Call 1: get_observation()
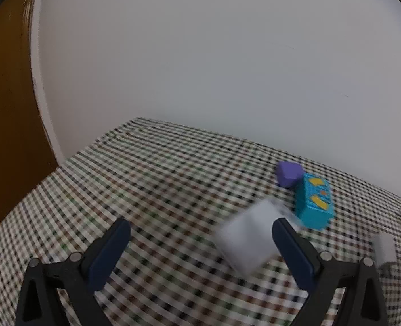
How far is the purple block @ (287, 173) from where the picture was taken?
Around 22.1 centimeters
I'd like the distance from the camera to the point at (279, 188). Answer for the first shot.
Around 22.0 centimeters
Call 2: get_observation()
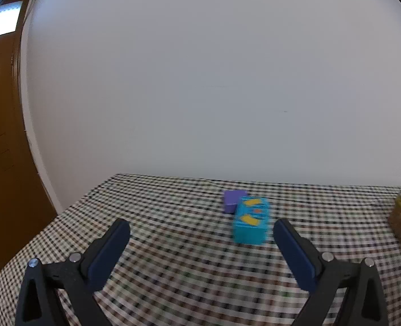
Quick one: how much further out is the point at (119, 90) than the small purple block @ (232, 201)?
Around 13.9 centimeters
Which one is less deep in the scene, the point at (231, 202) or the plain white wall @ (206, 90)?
The point at (231, 202)
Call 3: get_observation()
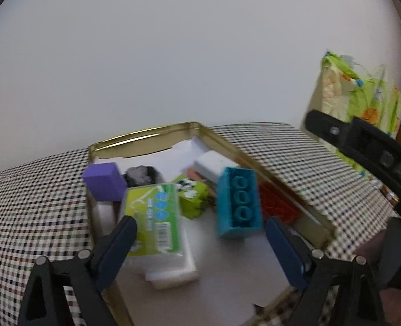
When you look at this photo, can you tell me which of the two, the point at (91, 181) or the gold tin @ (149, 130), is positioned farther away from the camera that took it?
The gold tin @ (149, 130)
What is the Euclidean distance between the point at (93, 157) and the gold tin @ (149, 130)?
Around 10.2 centimeters
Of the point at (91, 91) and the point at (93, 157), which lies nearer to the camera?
The point at (93, 157)
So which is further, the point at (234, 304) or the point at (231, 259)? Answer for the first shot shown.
The point at (231, 259)
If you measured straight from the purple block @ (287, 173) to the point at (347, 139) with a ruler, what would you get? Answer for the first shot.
Around 17.8 centimeters
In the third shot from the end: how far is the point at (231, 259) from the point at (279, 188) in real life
Around 12.8 centimeters
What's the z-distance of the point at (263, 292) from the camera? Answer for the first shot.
Around 11.0 centimeters
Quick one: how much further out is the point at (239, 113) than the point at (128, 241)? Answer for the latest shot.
Around 33.4 centimeters
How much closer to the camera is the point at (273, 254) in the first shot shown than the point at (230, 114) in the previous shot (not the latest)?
19.6 centimeters
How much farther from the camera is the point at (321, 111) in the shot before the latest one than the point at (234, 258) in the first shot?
13.0 centimeters
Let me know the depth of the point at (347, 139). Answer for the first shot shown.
Around 24.6 centimeters
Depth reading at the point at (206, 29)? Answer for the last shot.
Around 27.9 centimeters
